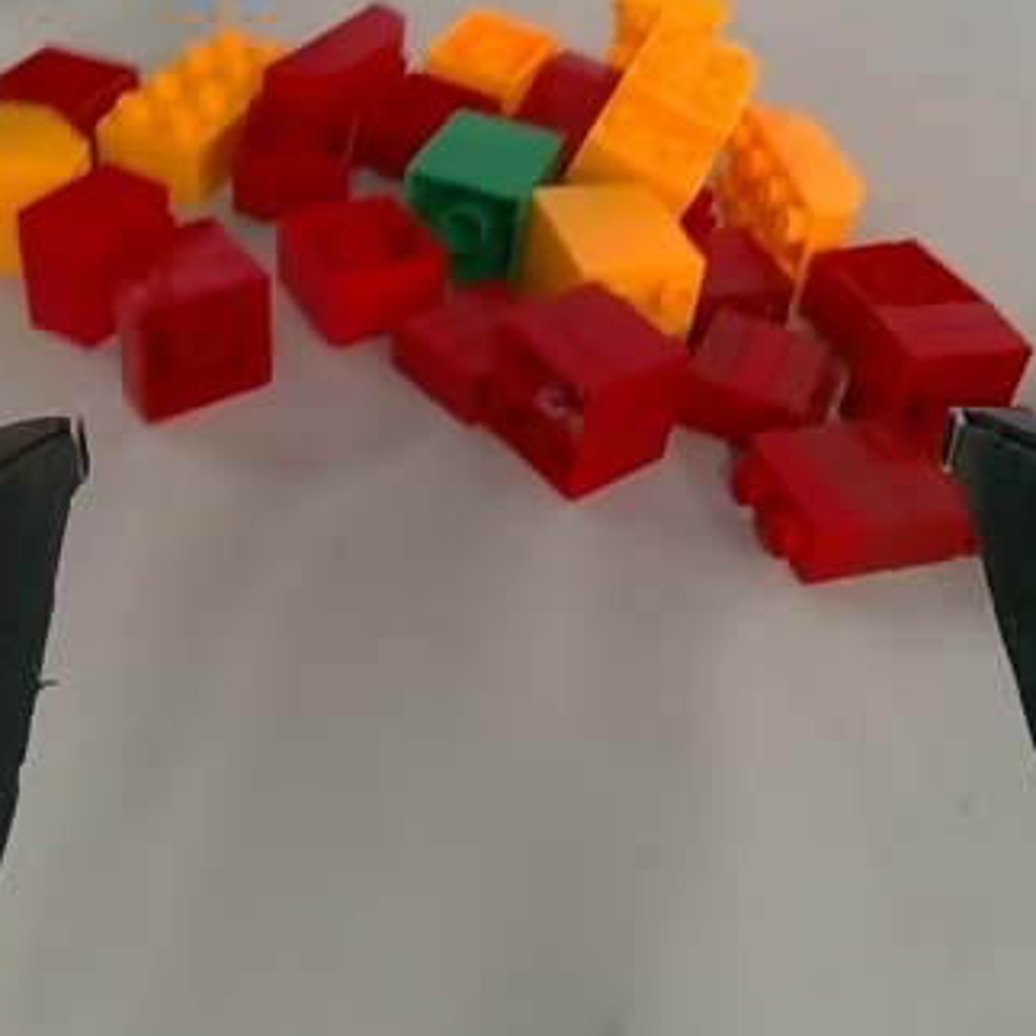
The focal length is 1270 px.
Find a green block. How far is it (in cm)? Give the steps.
Pixel: (476, 171)
Endpoints: (413, 169), (523, 213)
Apparent size = sqrt((523 - 413)^2 + (213 - 169)^2) = 118 px
Physical size: about 2.9 cm
Distance from the camera = focal length * physical size / apparent size = 1270 * 2.9 / 118 = 31.2 cm
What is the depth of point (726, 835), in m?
0.21
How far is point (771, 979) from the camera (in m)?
0.19
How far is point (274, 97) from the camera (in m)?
0.35
